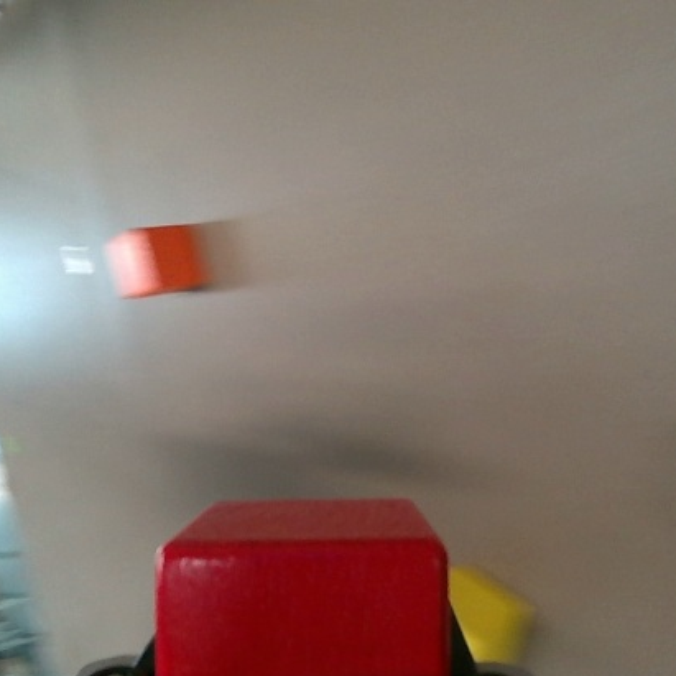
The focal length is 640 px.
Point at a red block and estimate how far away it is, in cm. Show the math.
Position in the image: (301, 645)
Endpoints: (157, 644), (448, 644)
Apparent size = 448 − 157 = 291 px
True size ≈ 5.1 cm
Distance from the camera = focal length × true size / apparent size = 640 × 5.1 / 291 = 11.2 cm
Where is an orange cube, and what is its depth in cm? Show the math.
Position in the image: (155, 262)
Endpoints: (111, 267), (200, 253)
Apparent size = √((200 − 111)² + (267 − 253)²) = 90 px
True size ≈ 7.7 cm
Distance from the camera = focal length × true size / apparent size = 640 × 7.7 / 90 = 54.8 cm
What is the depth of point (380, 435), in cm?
41.9
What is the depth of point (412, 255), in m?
0.367
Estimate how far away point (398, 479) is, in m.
0.417
